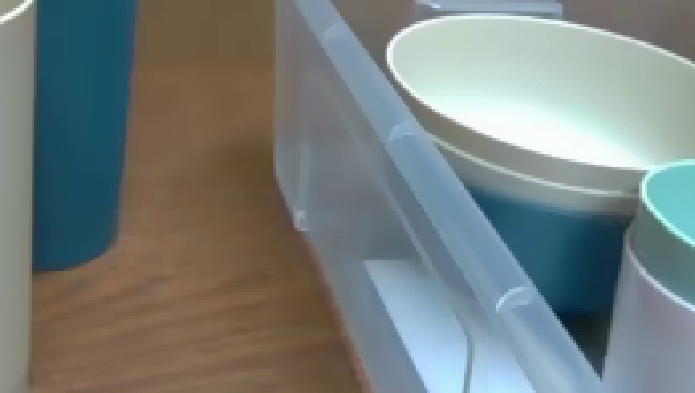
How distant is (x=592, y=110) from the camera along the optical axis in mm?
473

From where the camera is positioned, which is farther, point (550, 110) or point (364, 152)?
point (550, 110)

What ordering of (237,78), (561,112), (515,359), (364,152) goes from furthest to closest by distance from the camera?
1. (237,78)
2. (561,112)
3. (364,152)
4. (515,359)

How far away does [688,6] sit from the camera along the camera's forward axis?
1.689 ft

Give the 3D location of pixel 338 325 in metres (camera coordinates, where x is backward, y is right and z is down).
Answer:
(-0.388, -0.005, 0.057)

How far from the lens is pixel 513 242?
0.362 metres

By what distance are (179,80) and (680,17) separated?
31.9 centimetres

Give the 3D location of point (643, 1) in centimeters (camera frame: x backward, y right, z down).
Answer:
(-52.1, 17.5, -11.6)

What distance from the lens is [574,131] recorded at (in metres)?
0.476

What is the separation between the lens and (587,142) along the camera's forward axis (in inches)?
18.55

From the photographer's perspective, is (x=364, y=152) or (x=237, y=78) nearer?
(x=364, y=152)

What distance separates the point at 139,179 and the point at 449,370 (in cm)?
26.1

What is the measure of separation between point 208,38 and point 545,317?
1.521 feet

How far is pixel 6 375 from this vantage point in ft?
0.902

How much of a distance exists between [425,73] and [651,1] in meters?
0.172

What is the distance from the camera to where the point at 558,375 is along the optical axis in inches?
7.07

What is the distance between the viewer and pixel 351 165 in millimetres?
337

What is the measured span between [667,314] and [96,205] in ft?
0.797

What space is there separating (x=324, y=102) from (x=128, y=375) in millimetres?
137

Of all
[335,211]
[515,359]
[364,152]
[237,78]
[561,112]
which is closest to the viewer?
[515,359]

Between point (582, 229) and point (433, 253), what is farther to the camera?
point (582, 229)

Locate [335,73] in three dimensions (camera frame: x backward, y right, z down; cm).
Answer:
(-30.5, -0.5, -4.4)

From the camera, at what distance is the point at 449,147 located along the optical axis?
1.165 feet
